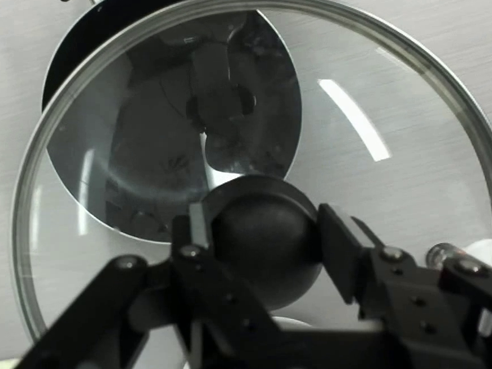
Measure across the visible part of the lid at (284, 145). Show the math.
Actual size ≈ 22.8 cm
Opposite edges: (19, 178), (486, 120)
Size in the image = √((486 − 19)² + (178 − 120)²) = 471 px
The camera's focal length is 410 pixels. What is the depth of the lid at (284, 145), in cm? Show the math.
Depth = focal length × actual size ÷ size in the image = 410 × 22.8 ÷ 471 = 19.8 cm
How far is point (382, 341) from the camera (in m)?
0.094
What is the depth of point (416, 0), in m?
0.456
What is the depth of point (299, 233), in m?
0.157
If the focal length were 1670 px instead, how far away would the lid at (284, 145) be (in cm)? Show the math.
Depth = focal length × actual size ÷ size in the image = 1670 × 22.8 ÷ 471 = 80.8 cm
